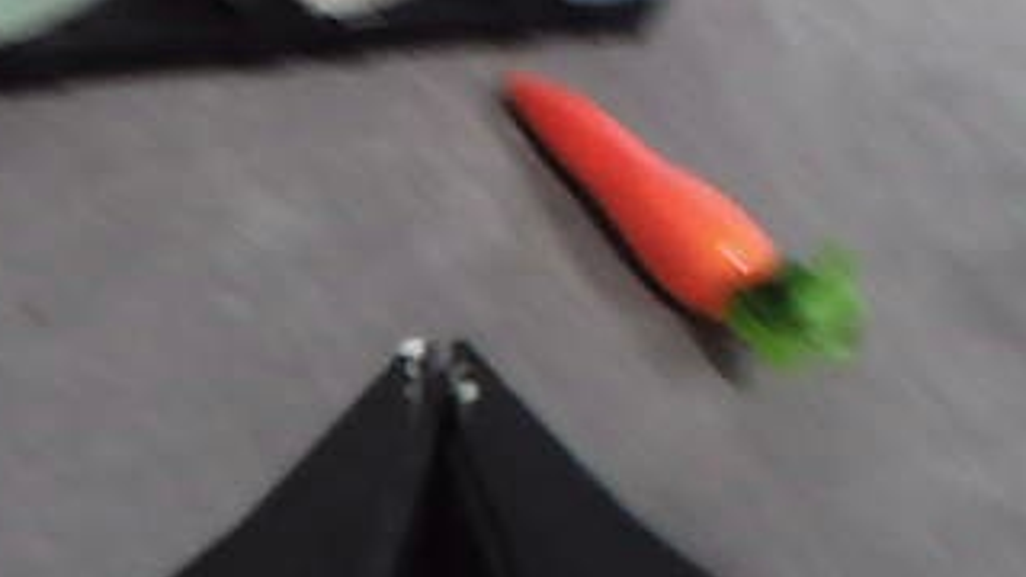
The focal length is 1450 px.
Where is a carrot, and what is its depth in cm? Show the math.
Position in the image: (687, 232)
Edges: (539, 144), (857, 337)
Apparent size = √((857 - 539)² + (337 - 144)²) = 372 px
Actual size ≈ 14.7 cm
Distance = focal length · actual size / apparent size = 1450 · 14.7 / 372 = 57.3 cm
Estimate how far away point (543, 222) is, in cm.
56.9
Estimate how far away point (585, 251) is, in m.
0.565
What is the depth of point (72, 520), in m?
0.393
